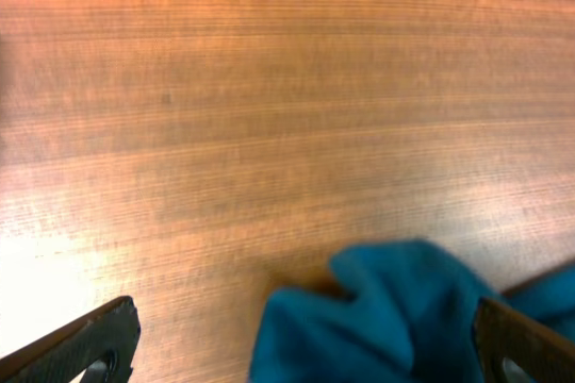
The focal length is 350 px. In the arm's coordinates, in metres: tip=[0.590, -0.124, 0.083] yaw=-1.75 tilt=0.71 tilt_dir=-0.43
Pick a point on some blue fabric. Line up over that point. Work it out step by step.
Blue fabric: pixel (387, 335)
Spot straight below the gripper: (271, 294)
Offset right in the picture: about 0.061 m
Offset up in the picture: about -0.021 m
Picture right, in the arm's axes = (cos(yaw), sin(yaw)) = (cos(-1.75), sin(-1.75)) = (-0.178, -0.984)
Picture up, in the arm's axes = (-sin(yaw), cos(yaw)) = (0.984, -0.178)
Move = offset right * picture right + offset up * picture up = 0.061 * (-0.178, -0.984) + (-0.021) * (0.984, -0.178) = (-0.032, -0.056) m
Target = tip + move = (0.590, -0.124) + (-0.032, -0.056) = (0.558, -0.180) m
Length of the move = sqrt((-0.032)^2 + (-0.056)^2) = 0.064 m
Already lined up (within 0.02 m)? 0.064 >= 0.02, so no
